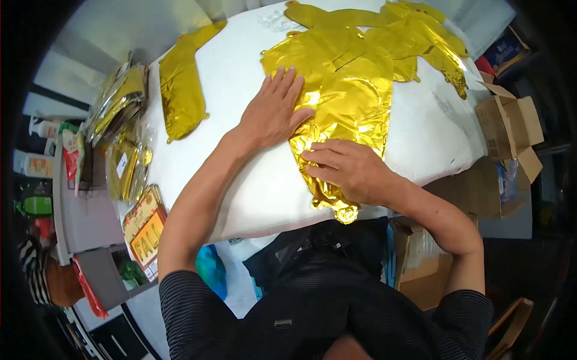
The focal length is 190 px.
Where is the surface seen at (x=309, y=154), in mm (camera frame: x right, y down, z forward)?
(24, -61, 304)

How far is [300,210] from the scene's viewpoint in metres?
0.32

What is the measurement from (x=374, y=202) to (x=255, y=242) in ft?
1.20

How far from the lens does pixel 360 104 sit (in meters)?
0.31

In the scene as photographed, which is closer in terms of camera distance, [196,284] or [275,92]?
[196,284]

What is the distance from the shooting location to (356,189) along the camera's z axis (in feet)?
0.82

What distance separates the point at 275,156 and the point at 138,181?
13.87 inches

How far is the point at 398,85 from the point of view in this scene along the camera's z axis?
0.30 metres

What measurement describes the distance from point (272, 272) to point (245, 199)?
0.871ft

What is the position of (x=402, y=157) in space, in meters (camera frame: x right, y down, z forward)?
(0.203, -0.064, 0.302)

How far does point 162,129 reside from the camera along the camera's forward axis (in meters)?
0.34

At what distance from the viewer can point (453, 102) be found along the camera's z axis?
11.34 inches

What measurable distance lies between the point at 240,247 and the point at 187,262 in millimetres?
282

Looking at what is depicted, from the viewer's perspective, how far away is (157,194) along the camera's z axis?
1.117 feet

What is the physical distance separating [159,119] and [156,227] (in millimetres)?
266

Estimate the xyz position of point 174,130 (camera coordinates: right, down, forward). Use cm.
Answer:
(-27.6, -13.9, 34.2)

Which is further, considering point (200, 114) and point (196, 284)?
point (200, 114)

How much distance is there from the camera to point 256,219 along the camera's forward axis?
327mm

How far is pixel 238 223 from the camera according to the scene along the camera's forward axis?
1.078ft

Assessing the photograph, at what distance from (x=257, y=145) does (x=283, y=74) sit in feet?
0.55
